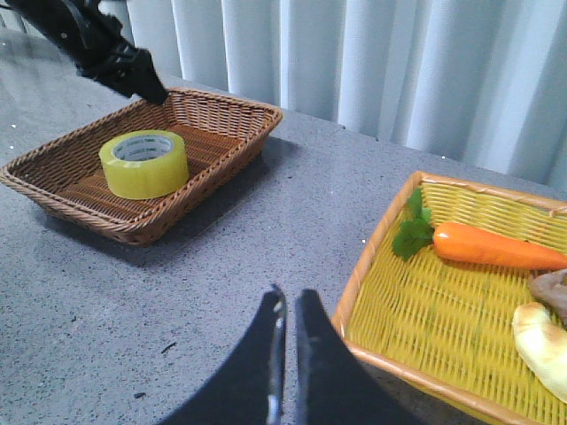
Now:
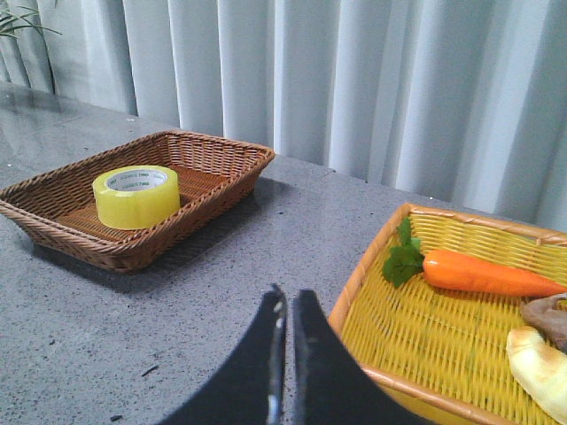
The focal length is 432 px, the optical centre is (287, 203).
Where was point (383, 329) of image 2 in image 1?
[391, 306]
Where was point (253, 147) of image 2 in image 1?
[260, 107]
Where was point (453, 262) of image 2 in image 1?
[463, 235]
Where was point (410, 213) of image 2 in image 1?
[421, 182]
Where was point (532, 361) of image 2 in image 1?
[538, 341]
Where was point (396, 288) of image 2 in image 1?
[405, 261]
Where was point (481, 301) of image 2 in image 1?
[490, 273]
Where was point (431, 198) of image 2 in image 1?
[443, 158]
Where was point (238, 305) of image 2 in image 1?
[250, 278]
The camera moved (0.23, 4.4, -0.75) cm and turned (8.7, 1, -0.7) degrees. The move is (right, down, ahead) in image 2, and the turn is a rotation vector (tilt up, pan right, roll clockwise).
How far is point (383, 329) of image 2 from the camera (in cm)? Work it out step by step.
In image 1: (391, 306)
Lens distortion: small
Without the rotation = (391, 306) rotated by (-8.7, -1, 0.7) degrees = (386, 379)
Parallax in y = 379 - 329 = 50 px
Pixels from centre = 379 - 203 = 176 px
Depth = (focal length * move down - pixels from centre * move ahead) / parallax = (432 * 4.4 - 176 * (-0.75)) / 50 = (1900.8 - (-132)) / 50 = 2032.8 / 50 = 40.7 cm
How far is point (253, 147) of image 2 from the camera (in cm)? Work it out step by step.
In image 1: (260, 107)
Lens distortion: small
Without the rotation = (260, 107) rotated by (-8.7, -1, 0.7) degrees = (254, 174)
Parallax in y = 174 - 147 = 27 px
Pixels from centre = 174 - 203 = -29 px
Depth = (focal length * move down - pixels from centre * move ahead) / parallax = (432 * 4.4 - (-29) * (-0.75)) / 27 = (1900.8 - 21.75) / 27 = 1879.05 / 27 = 69.6 cm
